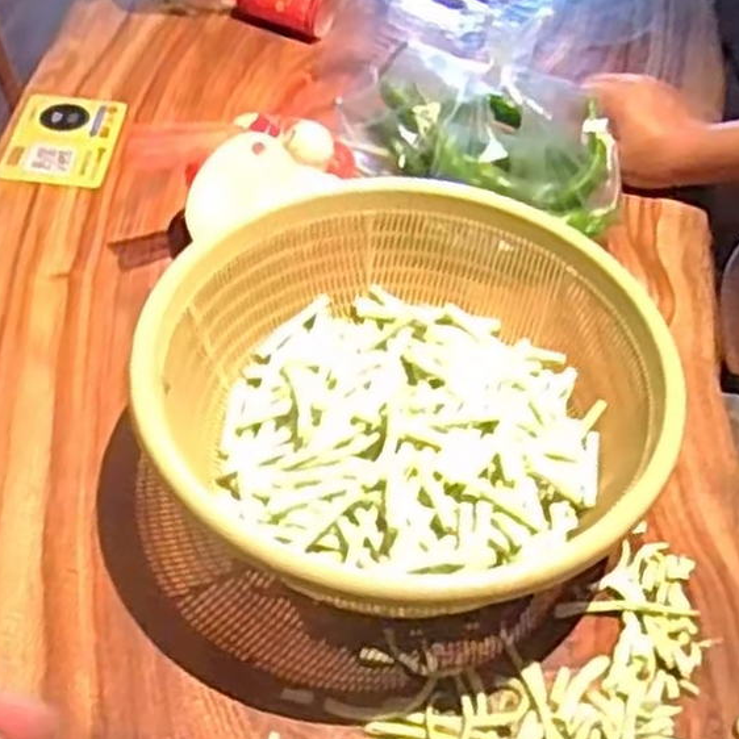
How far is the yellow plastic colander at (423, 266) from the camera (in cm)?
61.6
